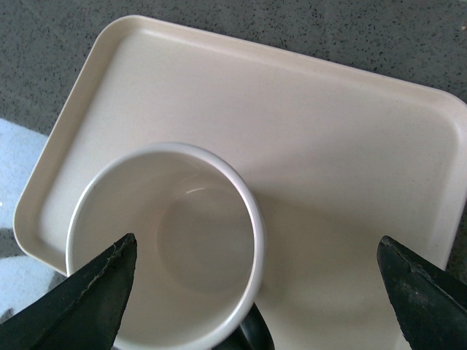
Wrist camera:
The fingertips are 10.4 centimeters off the countertop.
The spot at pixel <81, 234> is 8.5 centimeters above the countertop.
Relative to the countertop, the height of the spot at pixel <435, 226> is 0.0 centimeters.
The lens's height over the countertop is 20.7 centimeters.
